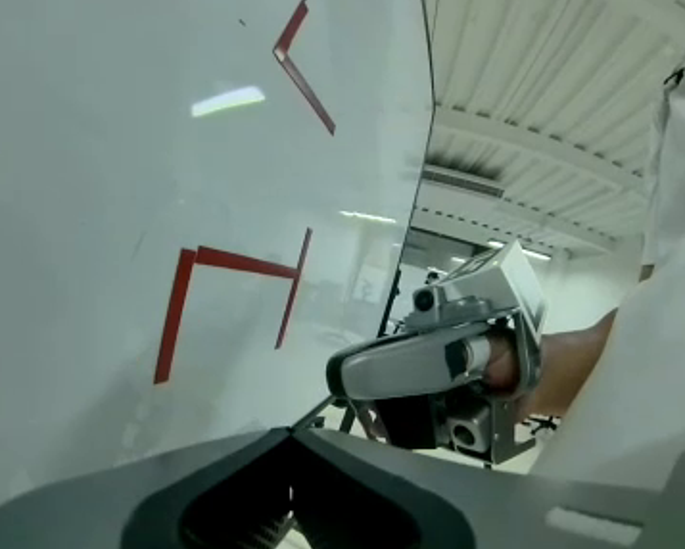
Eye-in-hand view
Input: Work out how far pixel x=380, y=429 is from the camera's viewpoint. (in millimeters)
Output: approximately 189 mm
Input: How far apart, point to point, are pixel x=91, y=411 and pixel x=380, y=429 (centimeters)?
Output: approximately 17.9 cm
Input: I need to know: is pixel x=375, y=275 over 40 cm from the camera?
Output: yep
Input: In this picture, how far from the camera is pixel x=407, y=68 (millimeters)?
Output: approximately 488 mm
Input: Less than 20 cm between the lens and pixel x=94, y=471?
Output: yep
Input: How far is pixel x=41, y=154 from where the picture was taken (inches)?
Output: approximately 2.5 in
